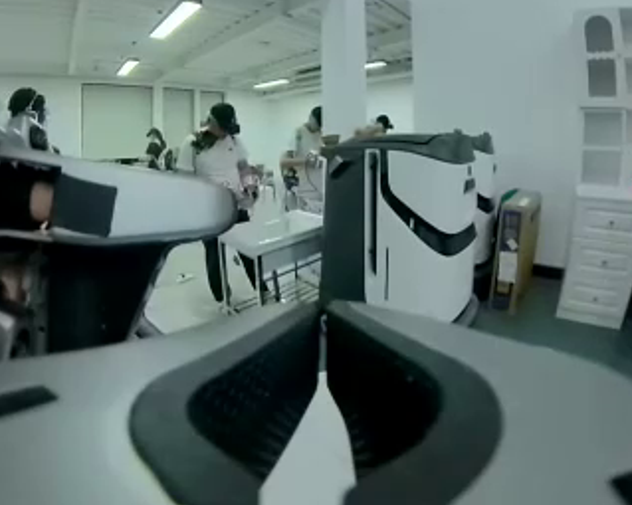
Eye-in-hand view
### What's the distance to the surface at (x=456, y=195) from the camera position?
About 111.5 cm from the camera.

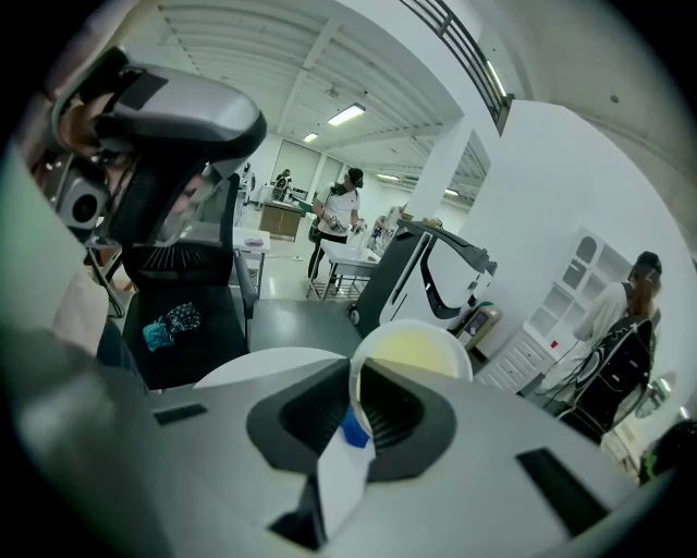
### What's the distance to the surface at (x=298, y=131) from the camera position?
About 365.2 cm from the camera.

